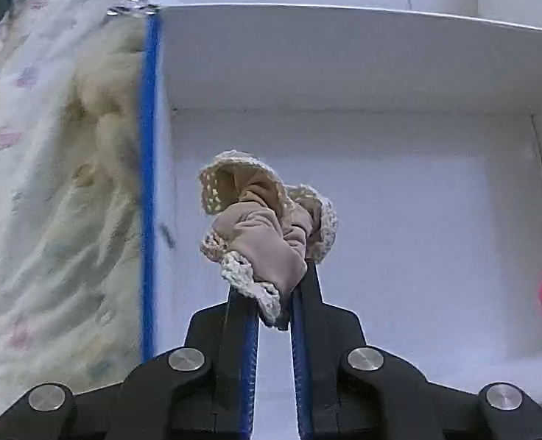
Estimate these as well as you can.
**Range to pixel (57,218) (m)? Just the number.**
0.335

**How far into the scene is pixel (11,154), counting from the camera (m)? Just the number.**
0.339

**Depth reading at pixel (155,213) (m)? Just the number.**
0.213

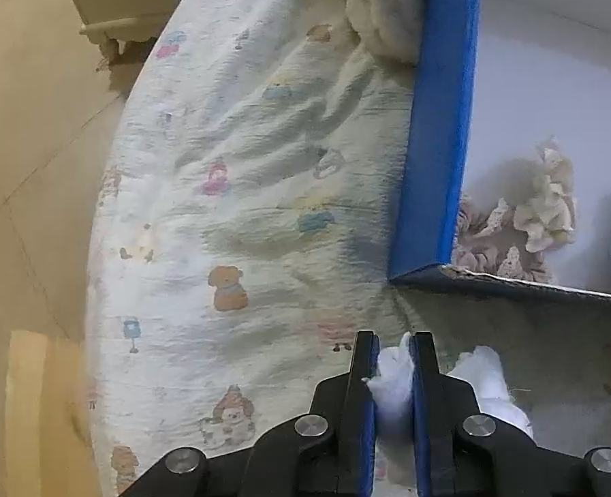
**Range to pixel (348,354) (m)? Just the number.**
0.211

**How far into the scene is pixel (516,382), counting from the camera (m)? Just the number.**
0.200

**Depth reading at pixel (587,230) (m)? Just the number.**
0.221

